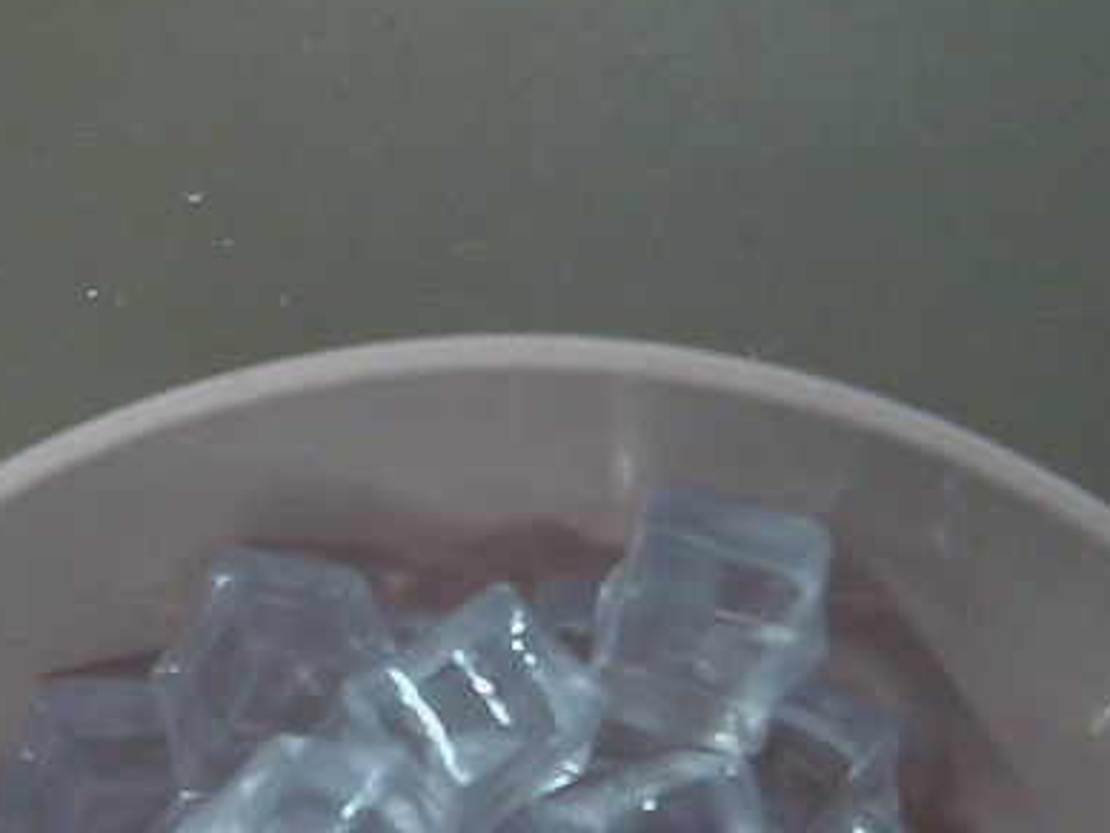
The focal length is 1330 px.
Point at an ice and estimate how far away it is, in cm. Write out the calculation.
Position in the image: (710, 636)
Endpoints: (682, 740), (743, 502)
Size in pixels = √((743 - 682)² + (740 - 502)²) = 246 px
Actual size ≈ 2.8 cm
Depth = focal length · actual size / size in pixels = 1330 · 2.8 / 246 = 15.1 cm
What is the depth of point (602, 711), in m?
0.150
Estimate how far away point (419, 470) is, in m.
0.146
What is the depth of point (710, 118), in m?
0.242
